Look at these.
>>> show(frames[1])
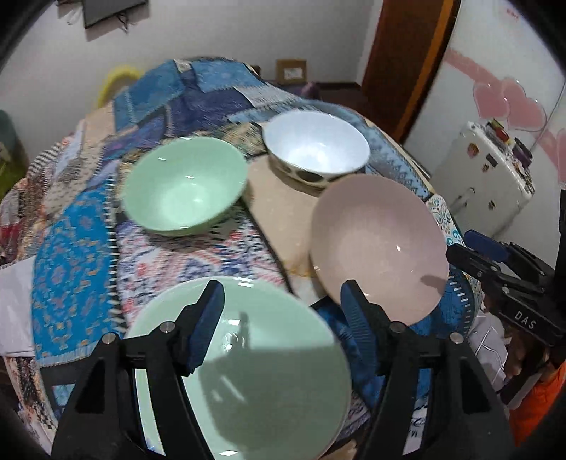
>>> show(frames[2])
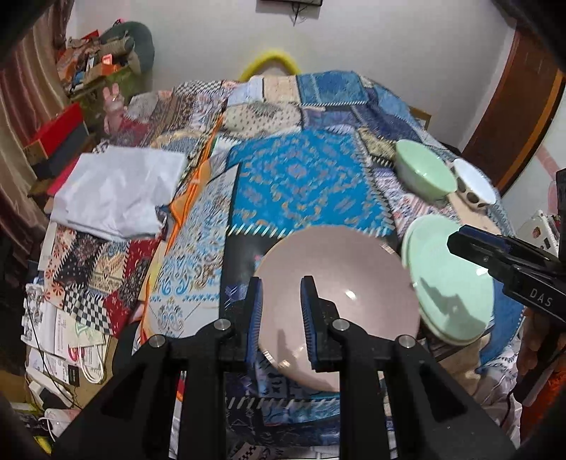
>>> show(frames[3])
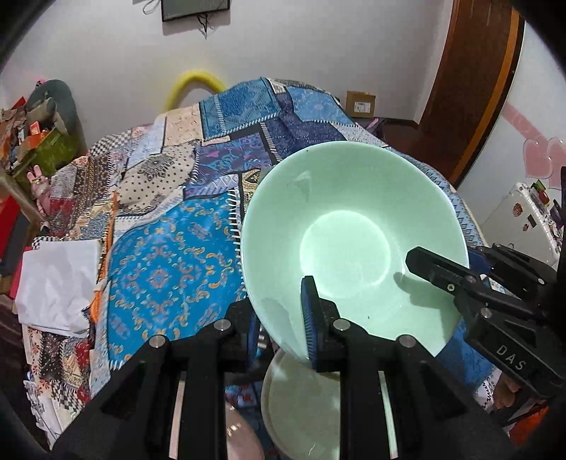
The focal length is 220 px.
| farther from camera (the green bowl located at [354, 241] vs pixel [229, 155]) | pixel [229, 155] |
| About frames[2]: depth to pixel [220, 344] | 7 cm |
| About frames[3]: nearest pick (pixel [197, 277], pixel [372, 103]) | pixel [197, 277] |
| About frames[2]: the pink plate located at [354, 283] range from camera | 21 cm |
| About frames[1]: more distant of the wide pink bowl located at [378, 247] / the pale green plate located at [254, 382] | the wide pink bowl |
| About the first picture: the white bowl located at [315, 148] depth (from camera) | 32 cm |
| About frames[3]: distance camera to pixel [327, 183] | 14 cm |
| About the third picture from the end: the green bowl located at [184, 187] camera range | 26 cm |
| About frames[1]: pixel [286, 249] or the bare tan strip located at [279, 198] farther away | the bare tan strip located at [279, 198] |
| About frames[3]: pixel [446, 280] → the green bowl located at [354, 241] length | 8 cm |
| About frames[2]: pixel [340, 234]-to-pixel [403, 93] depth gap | 115 cm |
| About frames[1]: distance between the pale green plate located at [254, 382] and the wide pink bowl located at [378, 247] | 19 cm |
